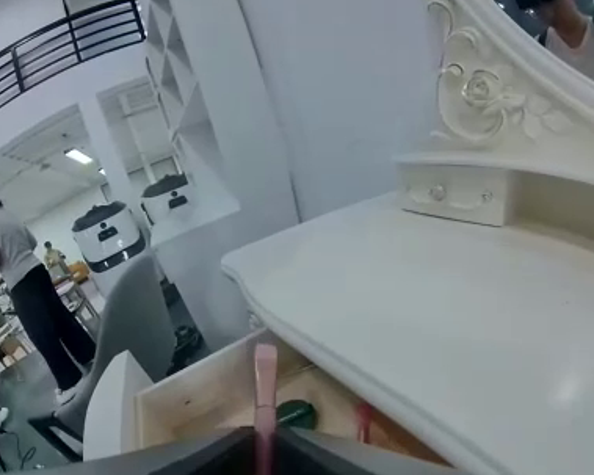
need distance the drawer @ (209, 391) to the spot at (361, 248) Close to 0.267 meters.
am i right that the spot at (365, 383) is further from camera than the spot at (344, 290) No.
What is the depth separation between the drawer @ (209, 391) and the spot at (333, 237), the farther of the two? 0.133 meters, approximately.
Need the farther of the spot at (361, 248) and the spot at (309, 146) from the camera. The spot at (309, 146) sits farther back.
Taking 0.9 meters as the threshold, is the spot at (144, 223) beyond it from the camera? Yes.
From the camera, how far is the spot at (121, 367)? That's 0.214 meters.
